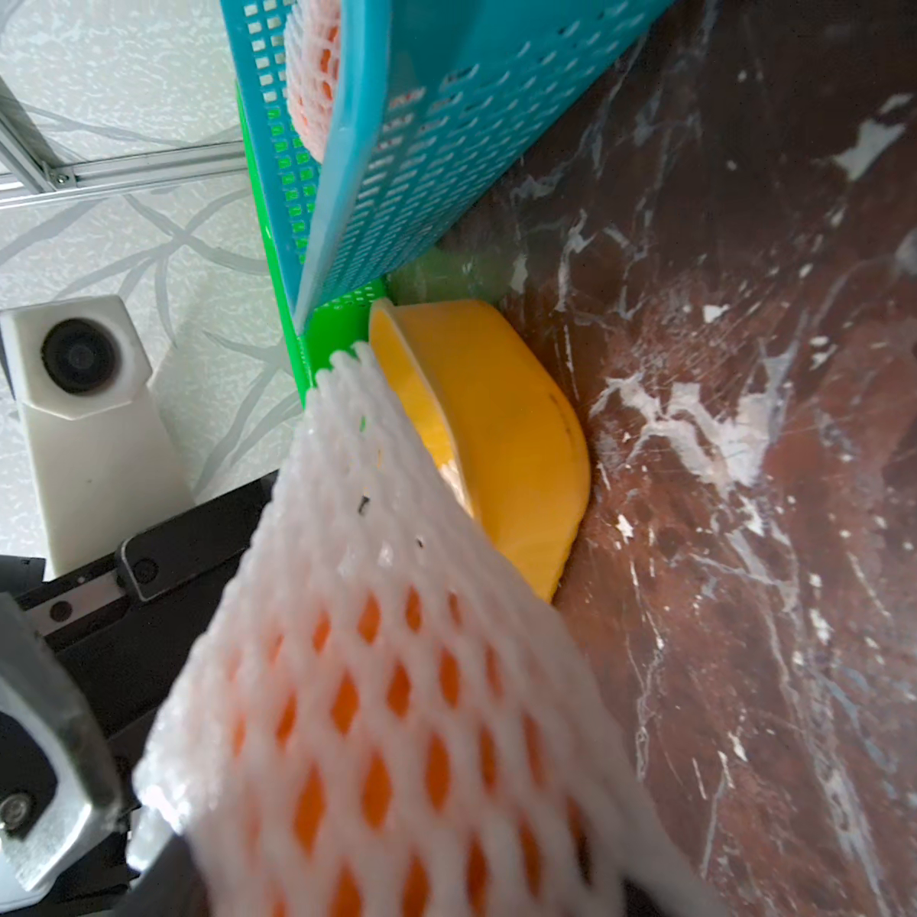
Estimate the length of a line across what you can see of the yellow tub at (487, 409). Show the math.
Real size ≈ 13.1 cm
Opposite edges: (420, 305), (571, 543)
Size in pixels = √((571 − 420)² + (543 − 305)²) = 282 px
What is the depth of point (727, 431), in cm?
15.8
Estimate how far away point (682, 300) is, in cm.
16.4
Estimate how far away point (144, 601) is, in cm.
16.1
